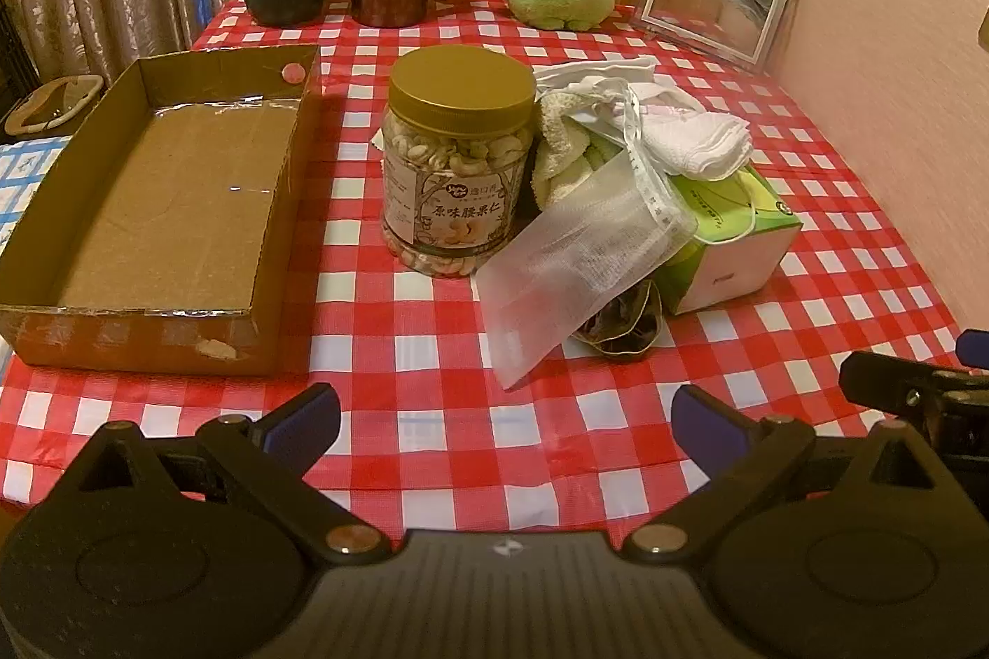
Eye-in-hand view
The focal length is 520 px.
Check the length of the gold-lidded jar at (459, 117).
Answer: 6.5 inches
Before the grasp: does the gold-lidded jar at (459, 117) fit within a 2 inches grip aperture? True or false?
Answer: false
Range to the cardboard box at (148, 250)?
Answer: 13.6 inches
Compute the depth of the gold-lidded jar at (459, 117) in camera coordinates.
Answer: 11.5 inches
